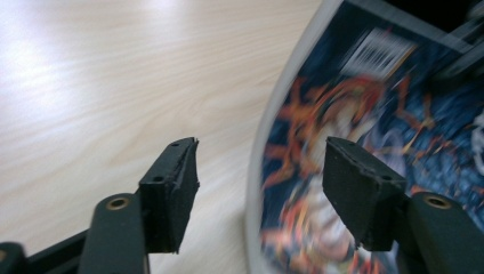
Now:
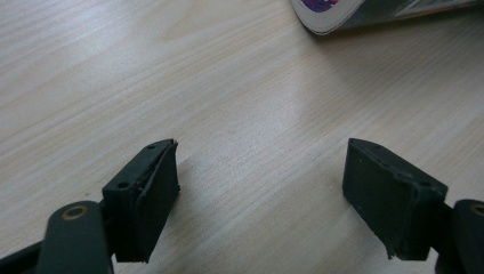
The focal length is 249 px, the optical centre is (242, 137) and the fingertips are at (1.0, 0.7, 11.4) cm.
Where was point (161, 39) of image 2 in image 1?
[106, 165]
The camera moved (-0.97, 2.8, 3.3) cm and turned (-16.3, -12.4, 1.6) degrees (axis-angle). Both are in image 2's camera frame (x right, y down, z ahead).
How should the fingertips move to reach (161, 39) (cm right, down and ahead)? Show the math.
In image 1: (106, 165)
Lens distortion: small
Corrected for the turn = (106, 165) rotated by (16.3, 12.4, -1.6) degrees = (169, 97)
Shift in y = 97 − 39 = 58 px
Pixels from centre = 97 − 137 = -40 px
Depth = (focal length × move down − pixels from centre × move ahead) ÷ shift = (249 × 2.8 − (-40) × 3.3) ÷ 58 = (697.2 − (-132)) ÷ 58 = 829.2 ÷ 58 = 14.3 cm
Right of the camera = (x − centre x) × depth ÷ focal length = (161 − 242) × 14.3 ÷ 249 = -4.7 cm
Down from the camera = (y − centre y) × depth ÷ focal length = (39 − 137) × 14.3 ÷ 249 = -5.6 cm
From the fingertips = (right, down, depth) − fingertips = (-4.7, -5.6, 14.3) − (1.0, 0.7, 11.4) = (-5.7, -6.3, 2.9) cm
Between the fingers? no
